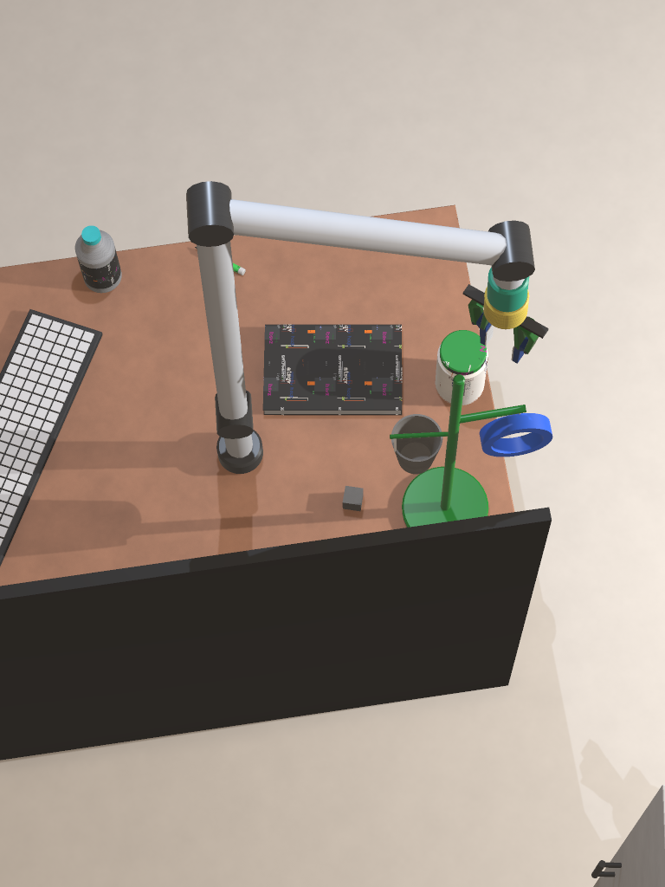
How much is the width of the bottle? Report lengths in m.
Close to 0.06 m.
